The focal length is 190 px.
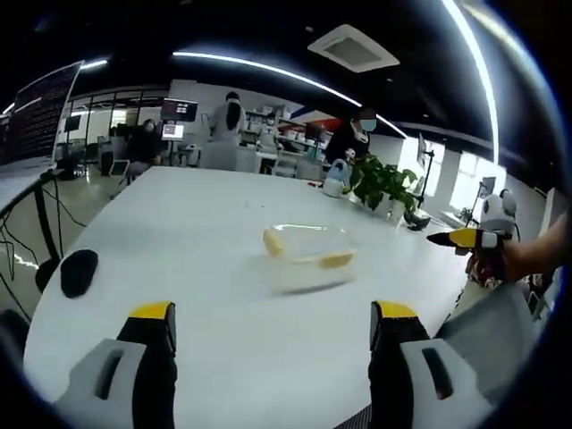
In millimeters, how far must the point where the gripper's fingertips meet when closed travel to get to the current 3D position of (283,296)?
165

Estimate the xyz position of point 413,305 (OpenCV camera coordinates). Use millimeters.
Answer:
(269, 180, 282)

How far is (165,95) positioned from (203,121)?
59.54 inches

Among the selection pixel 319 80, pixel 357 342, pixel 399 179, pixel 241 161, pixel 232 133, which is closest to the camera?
pixel 357 342

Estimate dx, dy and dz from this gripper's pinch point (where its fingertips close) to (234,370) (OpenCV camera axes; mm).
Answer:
(-45, 111, 21)

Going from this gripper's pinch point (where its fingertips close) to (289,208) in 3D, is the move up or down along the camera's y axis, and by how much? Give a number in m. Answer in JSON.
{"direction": "up", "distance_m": 0.078}

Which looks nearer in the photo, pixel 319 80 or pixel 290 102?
pixel 319 80

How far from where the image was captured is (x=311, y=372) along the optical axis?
6.18 inches

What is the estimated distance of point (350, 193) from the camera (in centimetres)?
110.4

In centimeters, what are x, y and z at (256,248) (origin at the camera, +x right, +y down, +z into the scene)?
(-5.1, 6.6, 38.8)

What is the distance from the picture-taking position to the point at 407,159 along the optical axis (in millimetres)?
4813

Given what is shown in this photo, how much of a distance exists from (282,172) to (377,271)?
2962 mm

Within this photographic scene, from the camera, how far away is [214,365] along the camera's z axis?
0.143 m

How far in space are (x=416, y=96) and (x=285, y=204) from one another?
441.6 centimetres

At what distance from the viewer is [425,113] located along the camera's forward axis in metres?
3.167

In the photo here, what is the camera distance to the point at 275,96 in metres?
4.937

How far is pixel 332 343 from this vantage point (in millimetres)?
199

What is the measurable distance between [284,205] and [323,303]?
18.27 inches

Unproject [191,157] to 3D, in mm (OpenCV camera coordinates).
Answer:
(-1799, -1187, 3415)

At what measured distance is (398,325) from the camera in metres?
0.066

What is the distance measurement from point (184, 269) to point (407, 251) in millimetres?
635

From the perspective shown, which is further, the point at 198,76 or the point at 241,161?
the point at 198,76

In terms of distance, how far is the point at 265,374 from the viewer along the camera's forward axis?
147 millimetres

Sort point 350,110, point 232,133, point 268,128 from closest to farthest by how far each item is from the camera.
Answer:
point 232,133 → point 268,128 → point 350,110

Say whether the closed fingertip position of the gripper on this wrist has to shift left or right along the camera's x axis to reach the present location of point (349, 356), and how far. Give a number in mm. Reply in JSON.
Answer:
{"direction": "right", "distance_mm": 91}

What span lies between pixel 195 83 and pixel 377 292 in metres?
5.888

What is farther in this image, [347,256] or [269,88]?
[269,88]
